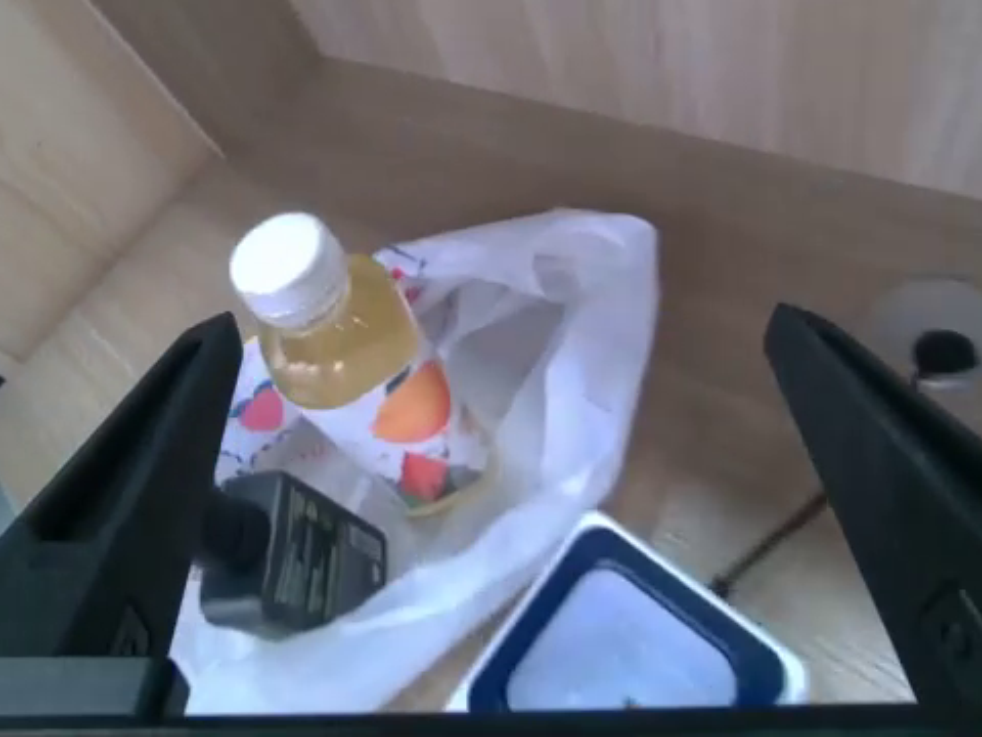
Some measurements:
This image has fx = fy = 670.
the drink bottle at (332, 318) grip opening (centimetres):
5.7
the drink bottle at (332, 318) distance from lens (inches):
9.9
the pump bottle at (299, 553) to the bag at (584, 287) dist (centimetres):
19.2
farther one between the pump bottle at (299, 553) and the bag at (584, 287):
bag
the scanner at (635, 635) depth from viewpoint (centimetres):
23.7
